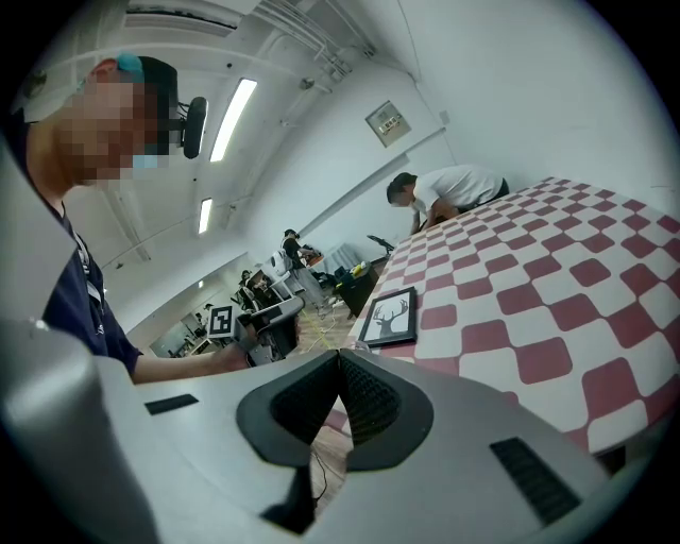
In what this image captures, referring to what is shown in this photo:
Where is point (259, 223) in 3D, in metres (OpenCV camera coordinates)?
(-2.245, -1.298, 4.147)

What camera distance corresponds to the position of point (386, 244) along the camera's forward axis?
155.8 centimetres

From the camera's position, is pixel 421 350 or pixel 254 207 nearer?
pixel 421 350

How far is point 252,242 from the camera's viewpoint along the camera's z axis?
190.51 inches

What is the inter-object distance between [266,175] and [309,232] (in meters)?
1.662

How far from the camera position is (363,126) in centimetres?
191.3

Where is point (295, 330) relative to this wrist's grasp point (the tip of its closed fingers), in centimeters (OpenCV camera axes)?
(-8.6, 7.6, 21.4)

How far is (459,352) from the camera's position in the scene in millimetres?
225

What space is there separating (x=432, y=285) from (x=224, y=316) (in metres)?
0.523

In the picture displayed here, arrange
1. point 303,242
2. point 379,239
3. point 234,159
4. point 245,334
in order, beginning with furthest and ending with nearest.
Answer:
point 303,242 → point 234,159 → point 379,239 → point 245,334

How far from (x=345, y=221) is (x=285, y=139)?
202.8 cm

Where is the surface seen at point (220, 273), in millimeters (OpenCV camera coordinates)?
(-4394, 137, 5126)

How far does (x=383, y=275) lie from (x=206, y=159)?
3.357 meters

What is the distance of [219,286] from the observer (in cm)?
506.1

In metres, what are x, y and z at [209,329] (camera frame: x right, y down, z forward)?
(-0.248, 0.115, 0.247)

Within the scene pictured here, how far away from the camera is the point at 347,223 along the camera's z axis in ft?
9.917

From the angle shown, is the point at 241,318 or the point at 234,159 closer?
the point at 241,318

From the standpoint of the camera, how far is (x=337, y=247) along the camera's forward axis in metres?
2.993

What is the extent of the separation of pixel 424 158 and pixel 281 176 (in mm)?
2727

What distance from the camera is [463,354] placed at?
0.709ft

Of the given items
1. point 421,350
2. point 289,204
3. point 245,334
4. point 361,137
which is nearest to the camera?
point 245,334

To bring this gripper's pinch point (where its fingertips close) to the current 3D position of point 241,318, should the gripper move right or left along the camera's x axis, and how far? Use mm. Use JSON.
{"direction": "left", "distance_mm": 176}

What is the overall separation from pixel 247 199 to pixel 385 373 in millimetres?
4649

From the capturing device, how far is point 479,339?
216 mm

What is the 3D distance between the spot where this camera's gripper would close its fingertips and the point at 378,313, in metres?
0.385

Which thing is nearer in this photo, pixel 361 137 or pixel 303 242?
pixel 361 137

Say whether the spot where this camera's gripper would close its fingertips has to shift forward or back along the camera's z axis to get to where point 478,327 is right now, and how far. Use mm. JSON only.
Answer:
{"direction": "forward", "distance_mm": 129}
